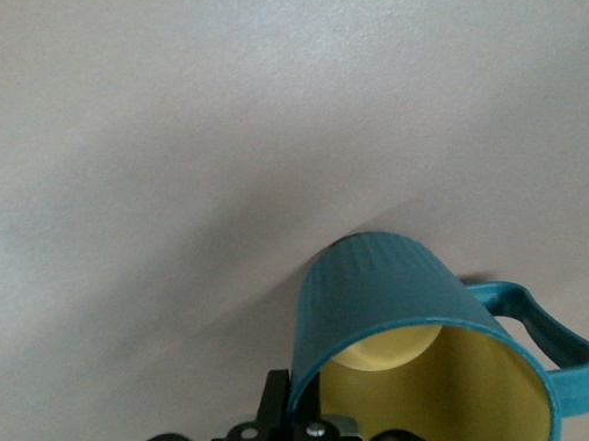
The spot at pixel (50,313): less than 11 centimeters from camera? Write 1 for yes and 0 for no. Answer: 0
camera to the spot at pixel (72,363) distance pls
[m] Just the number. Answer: 0.231
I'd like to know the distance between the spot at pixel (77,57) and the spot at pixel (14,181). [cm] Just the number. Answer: 6.2
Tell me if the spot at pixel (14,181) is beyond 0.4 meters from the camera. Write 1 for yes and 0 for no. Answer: 0
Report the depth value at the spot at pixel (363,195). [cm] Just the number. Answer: 20.9
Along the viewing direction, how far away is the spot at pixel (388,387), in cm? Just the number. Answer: 20.7
